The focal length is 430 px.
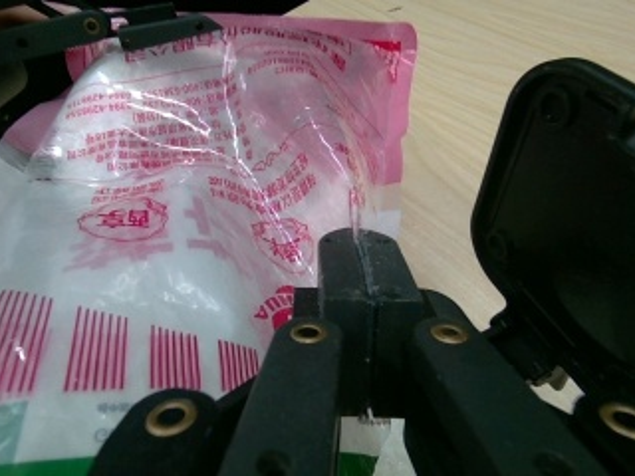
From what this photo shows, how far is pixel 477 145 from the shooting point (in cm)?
30.1

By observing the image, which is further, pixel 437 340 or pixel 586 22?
pixel 586 22

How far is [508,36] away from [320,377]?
396mm

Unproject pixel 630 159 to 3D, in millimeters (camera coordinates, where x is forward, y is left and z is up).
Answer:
(83, -61, 15)

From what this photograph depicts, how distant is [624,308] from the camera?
9.7 centimetres

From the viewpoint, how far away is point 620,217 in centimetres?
9.1

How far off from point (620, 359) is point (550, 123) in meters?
0.06

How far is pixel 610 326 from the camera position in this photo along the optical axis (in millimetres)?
103

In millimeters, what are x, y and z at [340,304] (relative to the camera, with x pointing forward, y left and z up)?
(80, -4, -12)

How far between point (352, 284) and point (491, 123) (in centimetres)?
27.1

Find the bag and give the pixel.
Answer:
[143, 246]

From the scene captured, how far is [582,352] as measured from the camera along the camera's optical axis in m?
0.12

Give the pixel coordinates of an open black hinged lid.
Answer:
[614,246]

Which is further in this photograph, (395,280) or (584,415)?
(395,280)

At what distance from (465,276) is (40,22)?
225 mm

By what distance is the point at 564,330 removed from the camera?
0.12 meters

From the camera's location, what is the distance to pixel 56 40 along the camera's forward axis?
0.15 meters

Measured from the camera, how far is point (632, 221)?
0.290 feet

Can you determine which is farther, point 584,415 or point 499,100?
point 499,100
